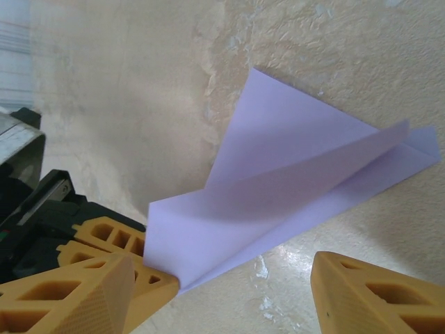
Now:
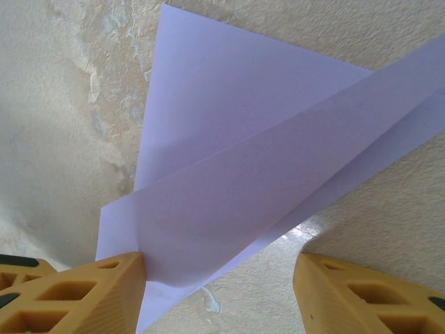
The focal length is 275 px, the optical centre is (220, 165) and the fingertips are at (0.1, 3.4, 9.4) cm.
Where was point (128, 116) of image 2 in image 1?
[230, 106]
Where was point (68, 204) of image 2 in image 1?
[166, 174]
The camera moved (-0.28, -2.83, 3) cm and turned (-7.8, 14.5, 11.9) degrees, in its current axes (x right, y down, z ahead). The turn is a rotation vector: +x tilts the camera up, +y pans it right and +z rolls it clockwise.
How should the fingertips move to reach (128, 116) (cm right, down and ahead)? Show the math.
In image 1: (230, 106)
Lens distortion: small
Corrected for the turn = (230, 106) rotated by (7.8, -14.5, -11.9) degrees = (141, 70)
Parallax in y = 70 - 116 = -46 px
Pixels from centre = 70 - 165 = -95 px
Depth = (focal length × move down - pixels from centre × move ahead) / parallax = (275 × (-2.83) - (-95) × 3) / (-46) = (-778.25 - (-285)) / (-46) = -493.25 / (-46) = 10.7 cm
Right of the camera = (x - centre x) × depth / focal length = (128 - 220) × 10.7 / 275 = -3.6 cm
Down from the camera = (y - centre y) × depth / focal length = (116 - 165) × 10.7 / 275 = -1.9 cm
From the fingertips = (right, down, depth) - fingertips = (-3.6, -1.9, 10.7) - (0.1, 3.4, 9.4) = (-3.7, -5.3, 1.3) cm
Between the fingers? no
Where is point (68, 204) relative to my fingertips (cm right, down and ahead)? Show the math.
In image 1: (166, 174)
Lens distortion: small
Corrected for the turn = (166, 174) rotated by (7.8, -14.5, -11.9) degrees = (88, 155)
Parallax in y = 155 - 204 = -49 px
Pixels from centre = 155 - 165 = -10 px
Depth = (focal length × move down - pixels from centre × move ahead) / parallax = (275 × (-2.83) - (-10) × 3) / (-49) = (-778.25 - (-30)) / (-49) = -748.25 / (-49) = 15.3 cm
Right of the camera = (x - centre x) × depth / focal length = (68 - 220) × 15.3 / 275 = -8.5 cm
Down from the camera = (y - centre y) × depth / focal length = (204 - 165) × 15.3 / 275 = 2.2 cm
From the fingertips = (right, down, depth) - fingertips = (-8.5, 2.2, 15.3) - (0.1, 3.4, 9.4) = (-8.6, -1.2, 5.9) cm
Between the fingers? no
